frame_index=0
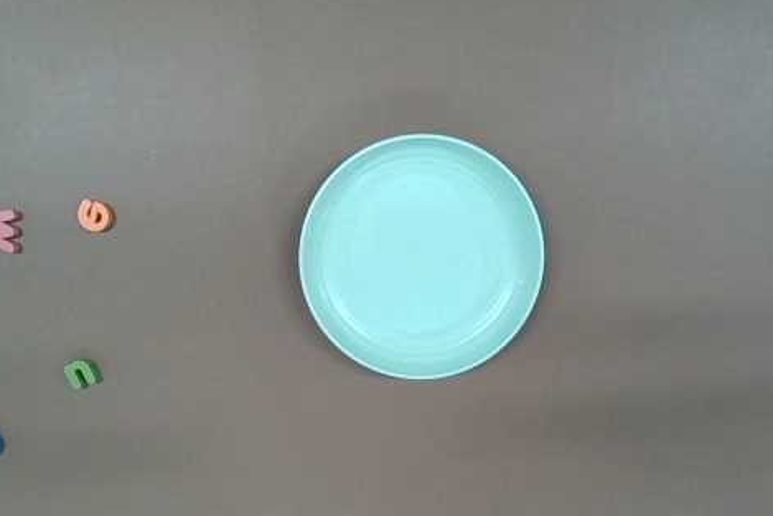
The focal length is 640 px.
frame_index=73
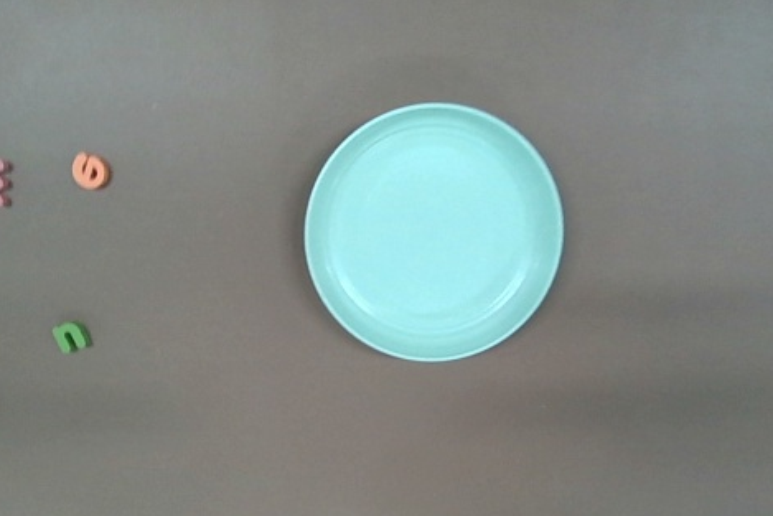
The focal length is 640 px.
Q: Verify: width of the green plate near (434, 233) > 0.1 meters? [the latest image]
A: yes
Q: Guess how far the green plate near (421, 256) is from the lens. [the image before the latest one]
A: Somewhere near 0.536 meters.
